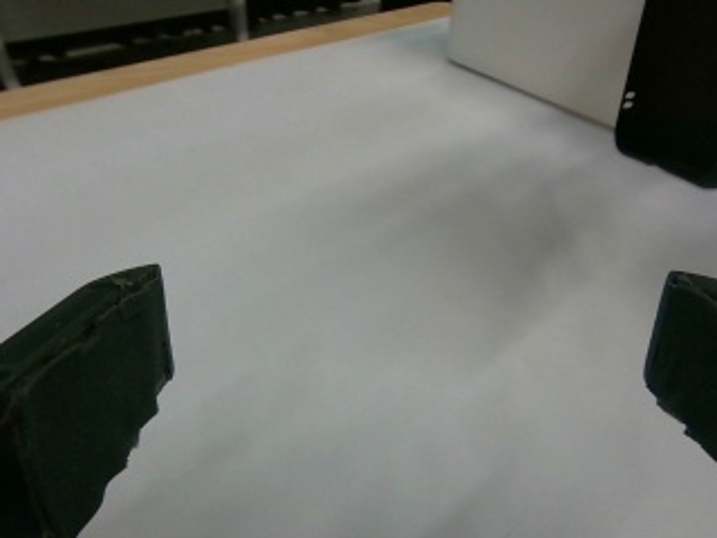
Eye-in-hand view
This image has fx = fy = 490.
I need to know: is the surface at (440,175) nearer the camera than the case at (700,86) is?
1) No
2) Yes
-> 1)
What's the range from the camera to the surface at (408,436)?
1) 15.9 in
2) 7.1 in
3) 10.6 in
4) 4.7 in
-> 2)
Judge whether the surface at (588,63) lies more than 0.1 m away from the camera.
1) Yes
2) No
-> 1)
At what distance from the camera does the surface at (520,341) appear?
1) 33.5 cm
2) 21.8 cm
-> 2)
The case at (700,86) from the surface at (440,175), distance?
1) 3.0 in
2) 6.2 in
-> 2)
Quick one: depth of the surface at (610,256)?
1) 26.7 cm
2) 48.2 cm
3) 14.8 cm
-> 1)
